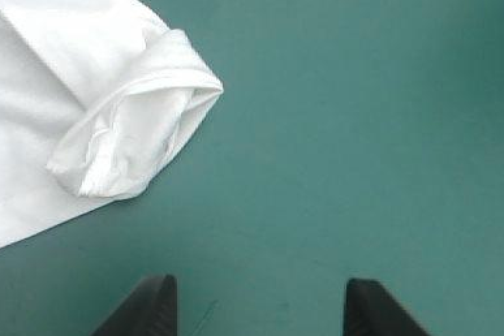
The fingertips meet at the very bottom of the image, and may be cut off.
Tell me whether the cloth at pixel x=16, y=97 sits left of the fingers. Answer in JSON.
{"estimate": true}

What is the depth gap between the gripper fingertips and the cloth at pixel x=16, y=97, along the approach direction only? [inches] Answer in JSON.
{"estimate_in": 7.5}

